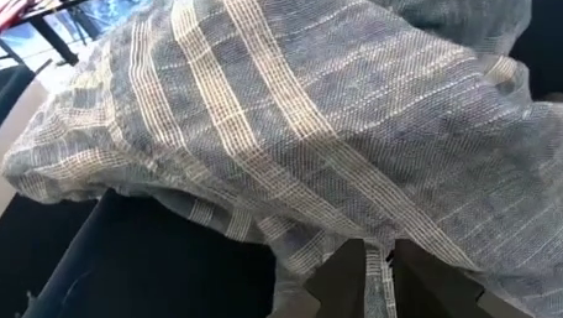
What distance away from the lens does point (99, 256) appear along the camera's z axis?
14.5 centimetres

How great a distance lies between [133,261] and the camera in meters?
0.152

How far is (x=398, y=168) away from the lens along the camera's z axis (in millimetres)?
91

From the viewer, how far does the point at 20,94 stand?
29.0 cm

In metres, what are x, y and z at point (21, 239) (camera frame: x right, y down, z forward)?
(-0.163, 0.051, 0.269)

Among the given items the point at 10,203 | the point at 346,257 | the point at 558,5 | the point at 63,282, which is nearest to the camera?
the point at 346,257

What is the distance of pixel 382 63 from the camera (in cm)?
9.4

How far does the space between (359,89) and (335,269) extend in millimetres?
41

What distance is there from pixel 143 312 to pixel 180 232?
0.110 ft

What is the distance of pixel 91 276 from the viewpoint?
0.141 m

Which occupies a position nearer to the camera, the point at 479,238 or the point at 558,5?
the point at 479,238

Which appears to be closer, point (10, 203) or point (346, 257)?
point (346, 257)

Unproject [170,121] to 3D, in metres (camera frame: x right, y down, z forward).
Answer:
(-0.028, -0.009, 0.109)

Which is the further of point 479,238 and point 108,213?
point 108,213

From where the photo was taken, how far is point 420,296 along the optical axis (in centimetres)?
6.6

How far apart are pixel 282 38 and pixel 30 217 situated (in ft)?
0.815

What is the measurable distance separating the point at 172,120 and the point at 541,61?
20.0 cm

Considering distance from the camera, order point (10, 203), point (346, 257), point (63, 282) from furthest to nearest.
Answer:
point (10, 203)
point (63, 282)
point (346, 257)

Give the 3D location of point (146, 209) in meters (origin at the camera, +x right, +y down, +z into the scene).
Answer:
(-0.052, 0.020, 0.162)

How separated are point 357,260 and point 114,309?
0.099 meters

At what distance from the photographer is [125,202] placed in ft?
0.511

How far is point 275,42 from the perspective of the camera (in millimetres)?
103
